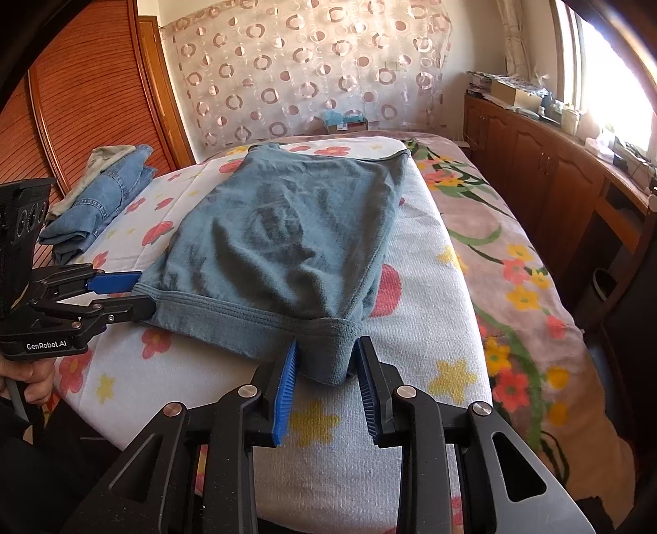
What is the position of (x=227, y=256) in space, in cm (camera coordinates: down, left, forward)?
(-2.0, 7.4, 18.2)

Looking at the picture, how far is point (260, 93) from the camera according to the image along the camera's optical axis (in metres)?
1.583

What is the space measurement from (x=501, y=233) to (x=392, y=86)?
1627mm

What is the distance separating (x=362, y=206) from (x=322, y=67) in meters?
1.964

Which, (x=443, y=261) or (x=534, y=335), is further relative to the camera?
(x=534, y=335)

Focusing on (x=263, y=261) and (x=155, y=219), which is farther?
(x=155, y=219)

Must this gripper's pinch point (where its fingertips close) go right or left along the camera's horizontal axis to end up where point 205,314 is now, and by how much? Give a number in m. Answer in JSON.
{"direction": "left", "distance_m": 0.076}

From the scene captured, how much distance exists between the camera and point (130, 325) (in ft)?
0.516

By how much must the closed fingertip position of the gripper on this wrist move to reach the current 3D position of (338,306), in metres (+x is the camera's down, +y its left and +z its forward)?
(-0.024, -0.006, 0.007)

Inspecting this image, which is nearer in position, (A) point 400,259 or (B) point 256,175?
(A) point 400,259

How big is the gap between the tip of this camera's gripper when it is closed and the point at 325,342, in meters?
0.014

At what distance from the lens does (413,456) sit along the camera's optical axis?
2.02 inches

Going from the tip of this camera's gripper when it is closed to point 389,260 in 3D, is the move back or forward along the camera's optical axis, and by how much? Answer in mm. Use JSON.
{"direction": "forward", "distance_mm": 44}

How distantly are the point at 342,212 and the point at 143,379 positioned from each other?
198 millimetres

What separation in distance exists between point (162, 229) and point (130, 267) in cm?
6.5

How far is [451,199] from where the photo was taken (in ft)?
2.328

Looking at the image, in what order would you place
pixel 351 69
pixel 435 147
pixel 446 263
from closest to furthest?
pixel 446 263 → pixel 435 147 → pixel 351 69

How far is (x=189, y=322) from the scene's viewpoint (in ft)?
0.480

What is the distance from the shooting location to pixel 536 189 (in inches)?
37.25

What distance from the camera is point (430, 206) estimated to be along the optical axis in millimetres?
211

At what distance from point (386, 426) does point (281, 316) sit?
0.086 m

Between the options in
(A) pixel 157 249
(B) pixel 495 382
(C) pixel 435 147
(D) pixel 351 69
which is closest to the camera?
(A) pixel 157 249

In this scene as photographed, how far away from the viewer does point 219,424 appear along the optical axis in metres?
0.061

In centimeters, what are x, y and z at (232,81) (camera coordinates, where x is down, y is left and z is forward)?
(-164.3, 76.4, 149.6)

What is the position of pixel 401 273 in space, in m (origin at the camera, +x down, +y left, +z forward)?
(-0.006, -0.050, 0.162)

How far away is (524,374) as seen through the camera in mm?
317

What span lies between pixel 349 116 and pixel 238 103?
93.0cm
